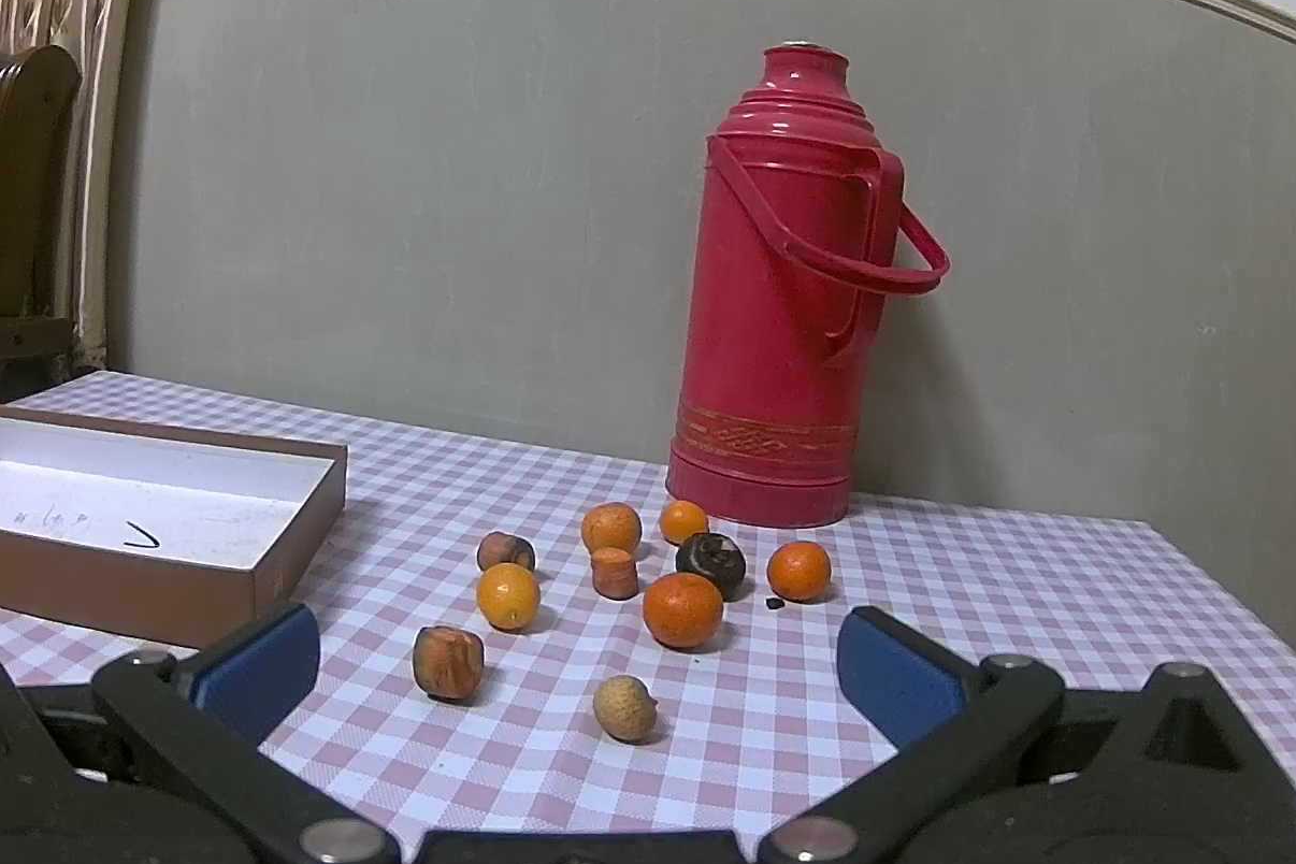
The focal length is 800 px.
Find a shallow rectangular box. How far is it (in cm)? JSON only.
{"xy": [168, 534], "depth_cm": 45.4}
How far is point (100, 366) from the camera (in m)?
0.866
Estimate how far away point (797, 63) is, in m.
0.558
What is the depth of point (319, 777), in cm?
27.0
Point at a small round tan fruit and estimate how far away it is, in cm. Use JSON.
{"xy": [621, 699], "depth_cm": 31.3}
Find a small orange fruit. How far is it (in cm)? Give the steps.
Location: (681, 606)
Edge pixels: (643, 610), (721, 610)
Span in the image = 721 - 643 = 78 px
Real span ≈ 4.0 cm
Depth = focal length · real span / span in the image = 800 · 4.0 / 78 = 41.0 cm
